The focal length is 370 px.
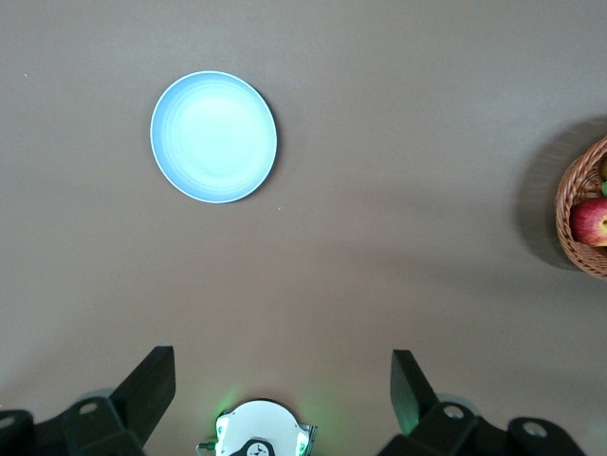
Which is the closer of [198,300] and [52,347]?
[198,300]

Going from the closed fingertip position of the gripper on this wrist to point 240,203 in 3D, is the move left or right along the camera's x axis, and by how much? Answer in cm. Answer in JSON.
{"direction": "left", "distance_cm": 10.1}

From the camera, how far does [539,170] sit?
575mm

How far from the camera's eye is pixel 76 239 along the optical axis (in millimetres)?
655

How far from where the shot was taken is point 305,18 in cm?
53.6

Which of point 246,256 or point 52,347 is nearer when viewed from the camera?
point 246,256

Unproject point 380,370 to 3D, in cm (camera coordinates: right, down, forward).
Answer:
(14.0, 26.2, 69.2)

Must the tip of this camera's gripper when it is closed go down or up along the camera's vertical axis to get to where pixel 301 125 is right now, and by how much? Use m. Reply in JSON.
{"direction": "up", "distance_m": 0.229}

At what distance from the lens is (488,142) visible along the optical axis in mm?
568

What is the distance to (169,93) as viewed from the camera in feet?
1.817

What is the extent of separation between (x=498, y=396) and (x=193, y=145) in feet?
2.342

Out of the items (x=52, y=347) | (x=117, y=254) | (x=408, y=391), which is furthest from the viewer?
(x=52, y=347)

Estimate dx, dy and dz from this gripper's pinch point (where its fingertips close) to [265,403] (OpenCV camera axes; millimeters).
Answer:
(-71, 273, 554)

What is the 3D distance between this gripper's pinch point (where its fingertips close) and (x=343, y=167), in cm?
46.4

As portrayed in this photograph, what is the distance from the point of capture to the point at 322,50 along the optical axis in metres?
0.547

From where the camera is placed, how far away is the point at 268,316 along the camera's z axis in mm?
674

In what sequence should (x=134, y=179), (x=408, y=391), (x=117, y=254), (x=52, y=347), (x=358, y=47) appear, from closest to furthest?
1. (x=408, y=391)
2. (x=358, y=47)
3. (x=134, y=179)
4. (x=117, y=254)
5. (x=52, y=347)

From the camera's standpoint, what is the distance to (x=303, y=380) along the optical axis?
70.8 cm

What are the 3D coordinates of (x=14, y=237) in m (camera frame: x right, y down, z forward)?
(-0.529, 0.011, 0.661)

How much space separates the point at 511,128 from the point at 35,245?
83.5cm

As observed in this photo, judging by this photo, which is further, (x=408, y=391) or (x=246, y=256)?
(x=246, y=256)

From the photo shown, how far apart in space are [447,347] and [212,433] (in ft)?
1.657

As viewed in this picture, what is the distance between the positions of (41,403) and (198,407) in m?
0.336

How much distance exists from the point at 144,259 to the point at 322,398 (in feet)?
1.407

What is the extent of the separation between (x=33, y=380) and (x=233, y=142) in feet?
2.126

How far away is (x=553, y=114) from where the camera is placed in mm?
552

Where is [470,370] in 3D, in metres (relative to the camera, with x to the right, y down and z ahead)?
(0.306, 0.256, 0.679)
